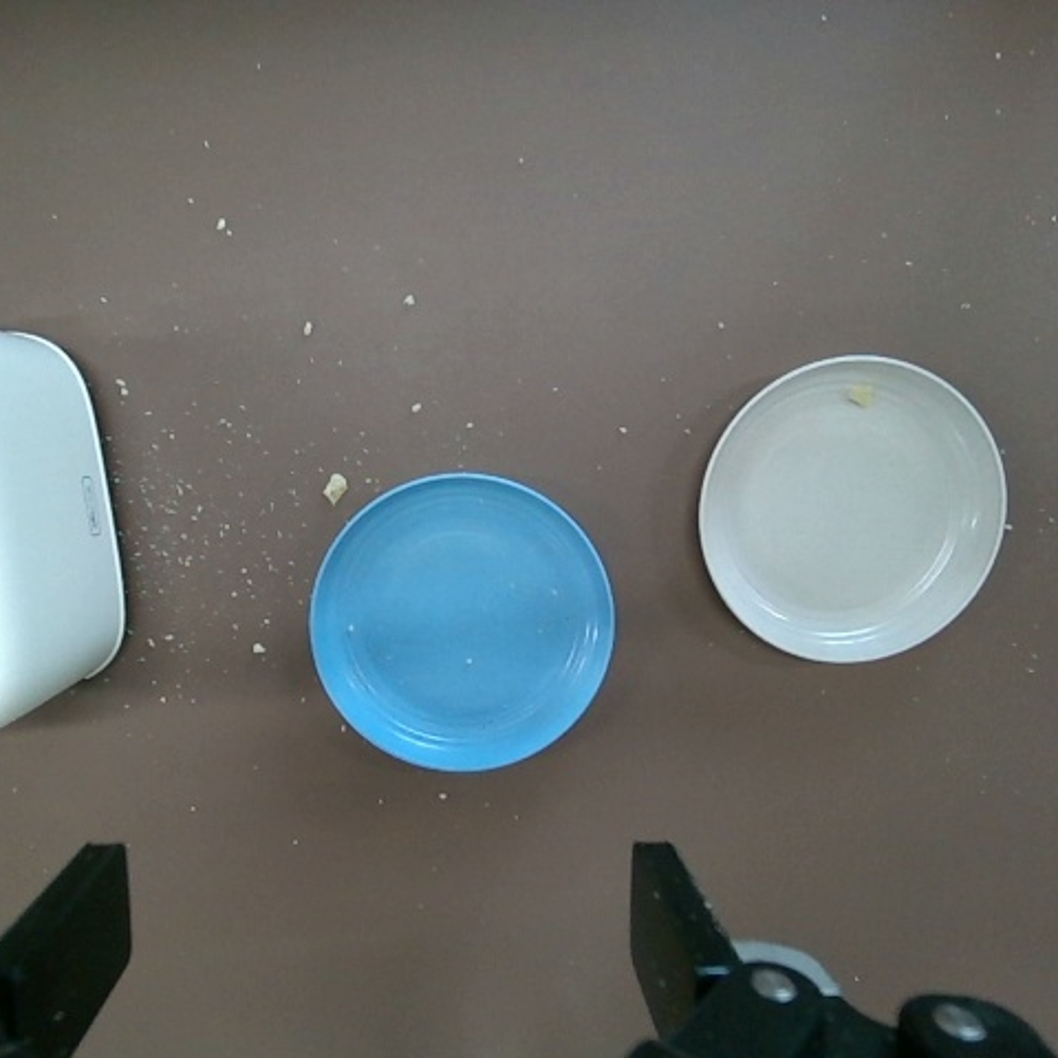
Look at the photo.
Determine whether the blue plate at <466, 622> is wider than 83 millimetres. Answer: Yes.
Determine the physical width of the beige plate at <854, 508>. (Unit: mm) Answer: Roughly 200 millimetres.
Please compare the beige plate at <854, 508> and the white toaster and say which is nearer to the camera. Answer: The white toaster.
